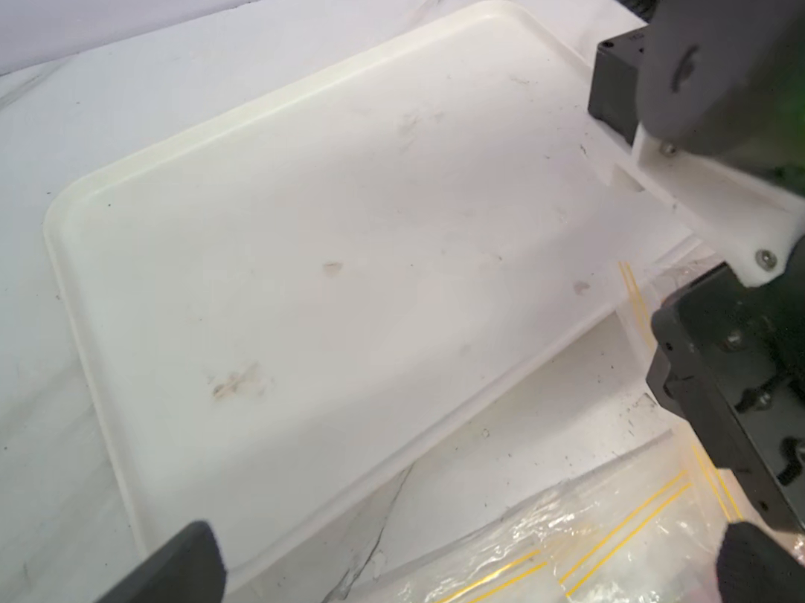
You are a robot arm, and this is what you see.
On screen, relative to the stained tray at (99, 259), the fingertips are lower.
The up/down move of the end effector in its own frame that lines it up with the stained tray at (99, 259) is 47 millimetres down.
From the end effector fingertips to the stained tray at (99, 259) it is 321 millimetres.
